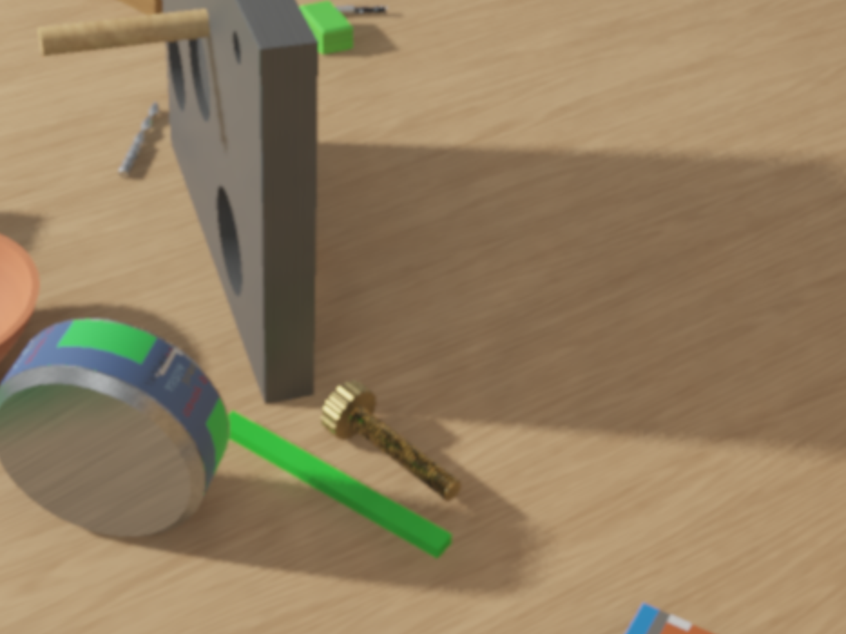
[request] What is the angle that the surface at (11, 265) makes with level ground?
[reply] 66 degrees
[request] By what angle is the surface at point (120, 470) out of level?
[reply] 90 degrees
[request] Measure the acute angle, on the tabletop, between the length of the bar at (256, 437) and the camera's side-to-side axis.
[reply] 35 degrees
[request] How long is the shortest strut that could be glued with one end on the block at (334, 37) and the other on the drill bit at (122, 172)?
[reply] 10.6 cm
